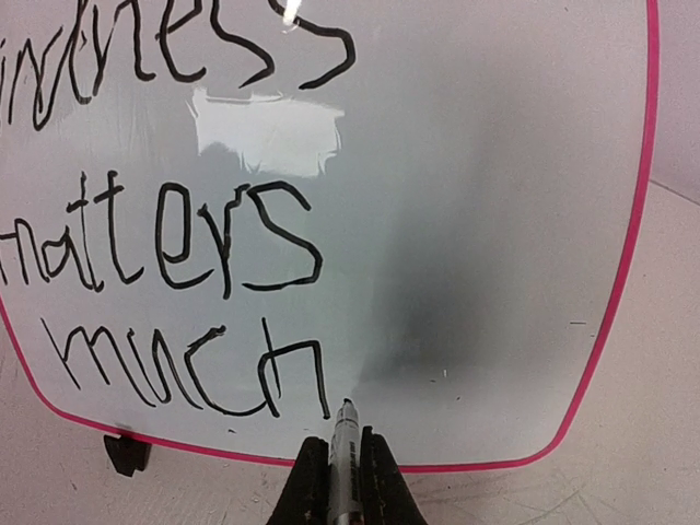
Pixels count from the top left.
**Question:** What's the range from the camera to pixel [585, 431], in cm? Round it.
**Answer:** About 21 cm from the camera.

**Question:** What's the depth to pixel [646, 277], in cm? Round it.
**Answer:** 28 cm.

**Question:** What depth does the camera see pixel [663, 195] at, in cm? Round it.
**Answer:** 34 cm.

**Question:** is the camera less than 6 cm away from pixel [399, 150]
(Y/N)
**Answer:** N

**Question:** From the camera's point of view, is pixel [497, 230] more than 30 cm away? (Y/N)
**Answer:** N

